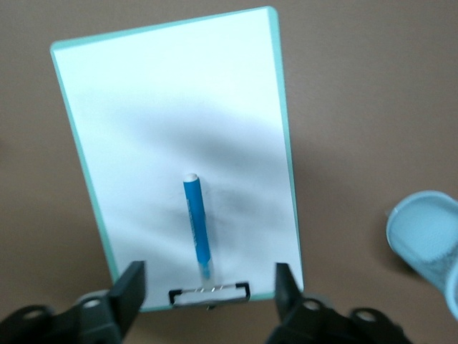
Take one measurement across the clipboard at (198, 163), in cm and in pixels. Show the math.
Actual span ≈ 22.2 cm
Edges: (86, 182), (290, 148)
Span in pixels = √((290 - 86)² + (182 - 148)²) = 207 px
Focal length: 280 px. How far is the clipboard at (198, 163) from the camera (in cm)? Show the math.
Depth = focal length · actual span / span in pixels = 280 · 22.2 / 207 = 30.0 cm
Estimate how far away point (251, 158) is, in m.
0.289
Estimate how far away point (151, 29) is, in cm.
26.4
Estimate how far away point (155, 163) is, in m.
0.293
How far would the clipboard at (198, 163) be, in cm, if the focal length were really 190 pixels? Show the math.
Depth = focal length · actual span / span in pixels = 190 · 22.2 / 207 = 20.4 cm
